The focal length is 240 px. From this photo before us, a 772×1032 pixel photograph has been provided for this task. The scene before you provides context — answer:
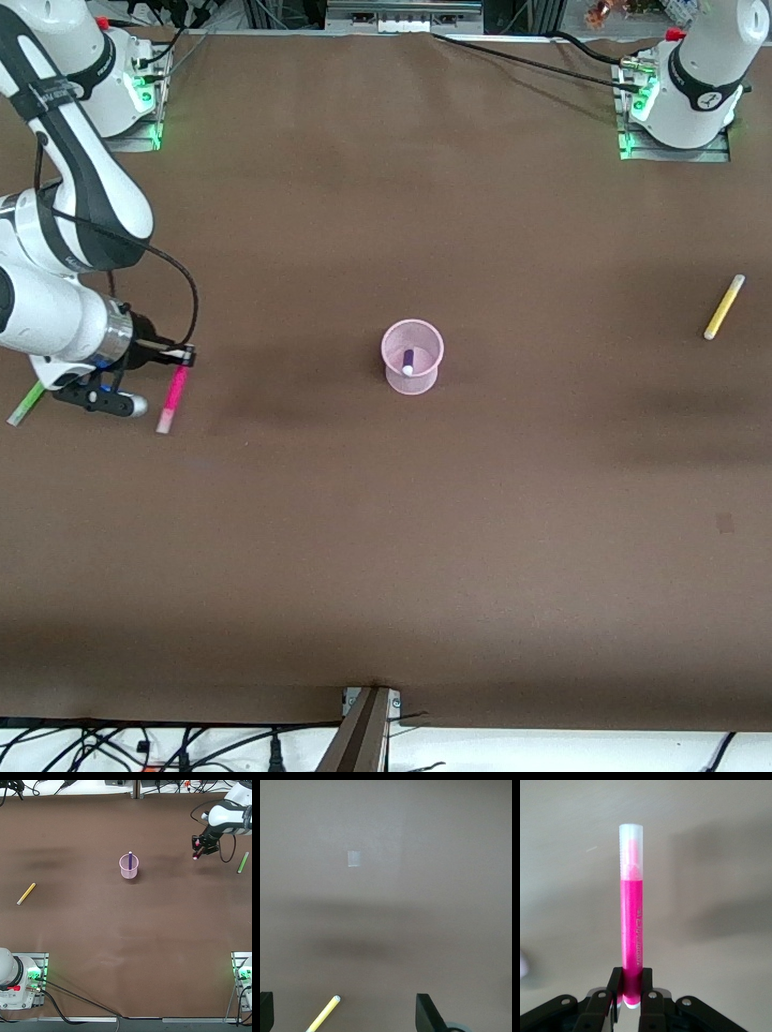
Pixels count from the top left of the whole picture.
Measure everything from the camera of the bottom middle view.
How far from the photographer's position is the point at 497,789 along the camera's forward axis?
478 millimetres

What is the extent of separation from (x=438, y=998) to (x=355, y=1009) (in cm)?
18.4

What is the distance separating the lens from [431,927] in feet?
1.682

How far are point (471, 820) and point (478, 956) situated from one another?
27.9 centimetres

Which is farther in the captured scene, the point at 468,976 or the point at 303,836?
the point at 468,976

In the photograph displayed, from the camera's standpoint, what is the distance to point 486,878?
0.506 meters

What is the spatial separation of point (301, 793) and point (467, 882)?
1.201 feet

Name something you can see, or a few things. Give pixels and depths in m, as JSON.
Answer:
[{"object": "yellow pen", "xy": [320, 1018], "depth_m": 0.504}]

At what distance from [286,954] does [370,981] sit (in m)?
0.189

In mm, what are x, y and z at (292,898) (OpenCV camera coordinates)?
(-190, -15, 473)

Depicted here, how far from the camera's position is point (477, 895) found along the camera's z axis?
0.510 m

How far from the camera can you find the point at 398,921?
503 millimetres

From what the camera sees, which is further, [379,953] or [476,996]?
[476,996]

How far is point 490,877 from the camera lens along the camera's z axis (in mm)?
507

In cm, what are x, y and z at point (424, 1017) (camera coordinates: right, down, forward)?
(2.0, 5.9, 13.0)

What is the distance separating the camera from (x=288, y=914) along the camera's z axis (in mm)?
477

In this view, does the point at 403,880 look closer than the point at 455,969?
Yes

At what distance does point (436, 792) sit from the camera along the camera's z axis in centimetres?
46.7
